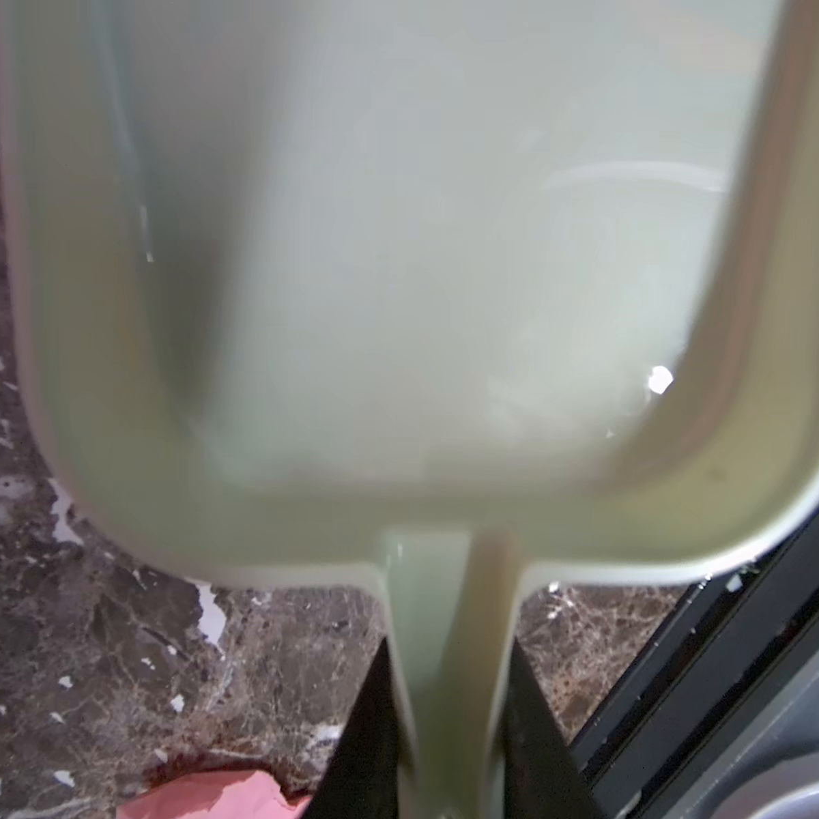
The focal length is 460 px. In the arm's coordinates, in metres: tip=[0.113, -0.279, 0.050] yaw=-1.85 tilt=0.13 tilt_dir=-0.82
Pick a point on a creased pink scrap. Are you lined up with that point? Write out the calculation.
Creased pink scrap: at (224, 794)
Going straight down, the gripper lands at: (436, 530)
Gap right in the picture ≈ -0.074 m
Gap up in the picture ≈ -0.094 m
Picture right, in the arm's axes = (cos(yaw), sin(yaw)) = (cos(-1.85), sin(-1.85)) = (-0.276, -0.961)
Picture up, in the arm's axes = (-sin(yaw), cos(yaw)) = (0.961, -0.276)
Move = gap right × picture right + gap up × picture up = -0.074 × (-0.276, -0.961) + (-0.094) × (0.961, -0.276) = (-0.070, 0.097) m
Goal = tip + move = (0.113, -0.279) + (-0.070, 0.097) = (0.043, -0.182) m
Distance to move = √((-0.070)² + 0.097²) = 0.120 m
Lined up (within 0.02 m)? 0.120 ≥ 0.02, so no
